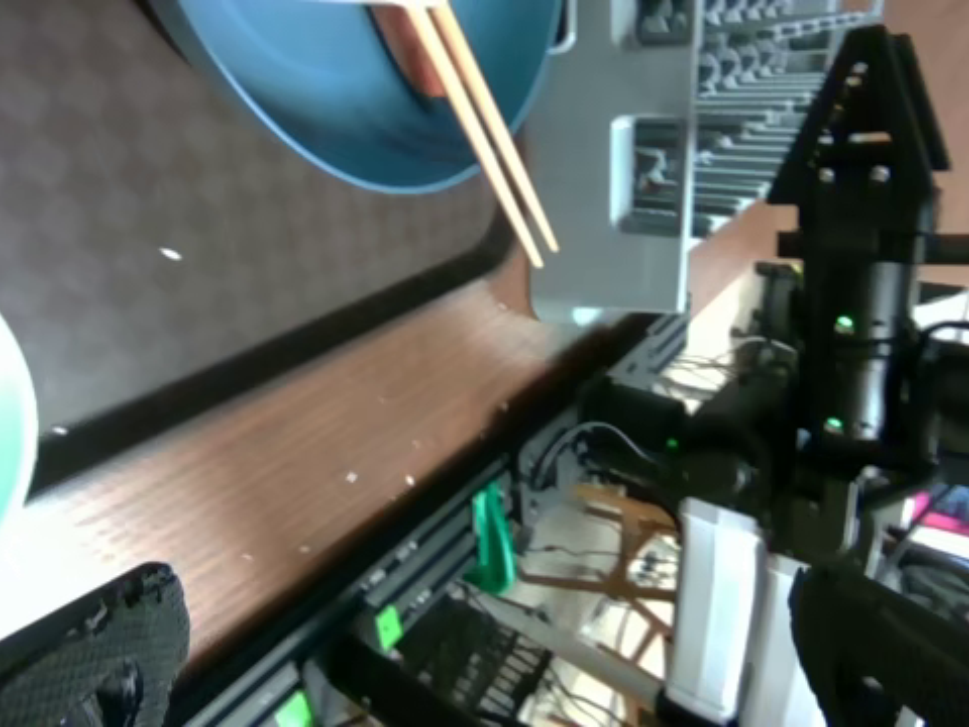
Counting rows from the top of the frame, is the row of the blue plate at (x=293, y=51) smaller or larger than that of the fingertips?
smaller

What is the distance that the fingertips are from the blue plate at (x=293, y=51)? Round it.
0.23 metres

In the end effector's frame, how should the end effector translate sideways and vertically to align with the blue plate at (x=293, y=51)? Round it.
0.07 metres to the left; 0.07 metres up

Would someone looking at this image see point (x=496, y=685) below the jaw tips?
yes

